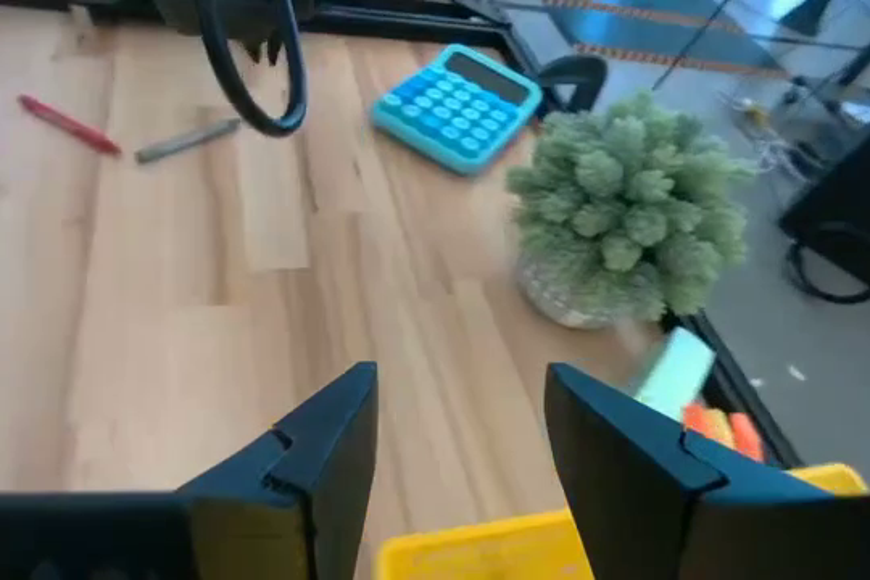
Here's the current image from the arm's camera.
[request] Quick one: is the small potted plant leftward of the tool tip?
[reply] no
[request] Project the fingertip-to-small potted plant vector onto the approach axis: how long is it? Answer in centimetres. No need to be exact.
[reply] 19 cm from the fingertips.
